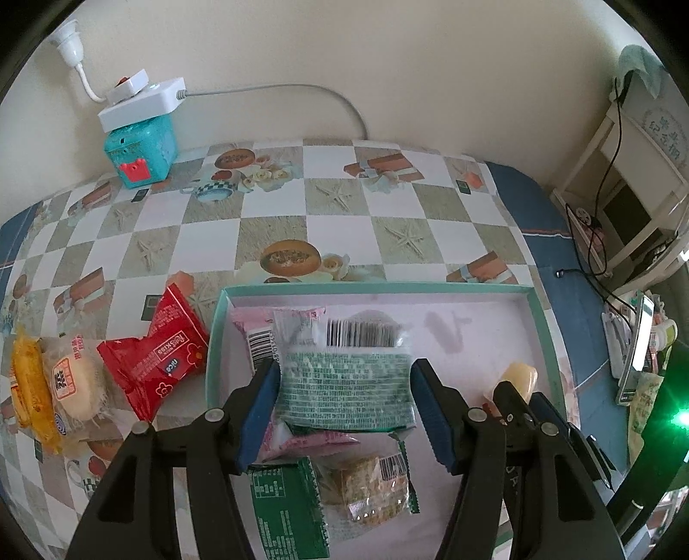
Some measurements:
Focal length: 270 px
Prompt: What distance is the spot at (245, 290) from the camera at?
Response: around 18.1 centimetres

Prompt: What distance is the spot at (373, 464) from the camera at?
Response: around 14.2 centimetres

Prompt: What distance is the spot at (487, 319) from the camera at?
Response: around 23.1 centimetres

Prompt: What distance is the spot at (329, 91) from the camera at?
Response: around 26.7 centimetres

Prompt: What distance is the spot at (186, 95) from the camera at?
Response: around 19.0 centimetres

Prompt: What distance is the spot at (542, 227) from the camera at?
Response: around 32.9 centimetres

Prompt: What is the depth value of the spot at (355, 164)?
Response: around 30.5 centimetres

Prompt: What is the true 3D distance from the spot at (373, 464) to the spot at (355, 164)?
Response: around 31.7 centimetres

